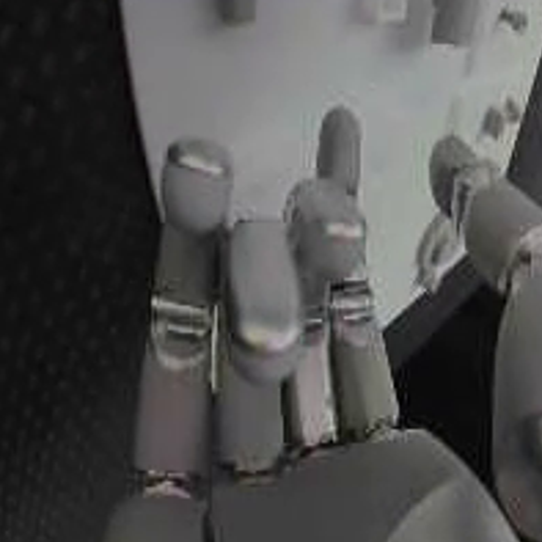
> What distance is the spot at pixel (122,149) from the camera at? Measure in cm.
The camera is 14.7 centimetres from the spot at pixel (122,149).
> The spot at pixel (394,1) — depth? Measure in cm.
Looks like 16.5 centimetres.
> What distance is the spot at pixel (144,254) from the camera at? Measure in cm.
Approximately 17.9 centimetres.
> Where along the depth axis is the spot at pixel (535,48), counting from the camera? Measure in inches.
10.7 inches from the camera.
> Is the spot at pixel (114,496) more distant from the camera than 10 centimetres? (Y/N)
Y
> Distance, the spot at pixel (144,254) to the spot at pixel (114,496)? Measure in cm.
Roughly 16.9 centimetres.
